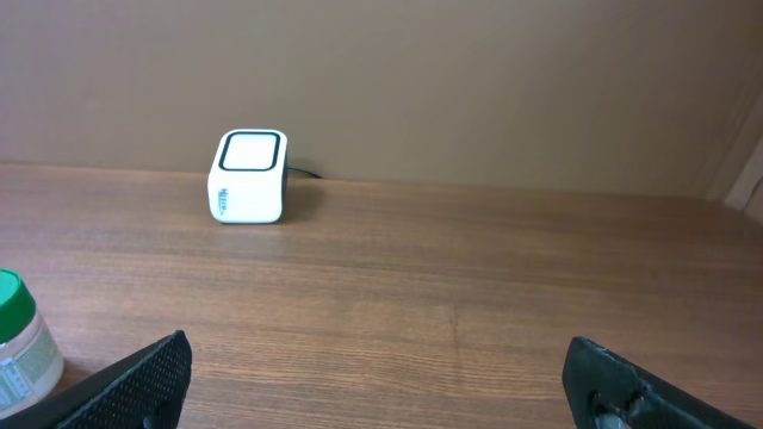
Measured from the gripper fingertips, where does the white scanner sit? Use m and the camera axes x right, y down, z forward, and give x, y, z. (-0.162, -0.084, 0.385)
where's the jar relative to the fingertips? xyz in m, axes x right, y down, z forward (-0.215, 0.053, 0.142)
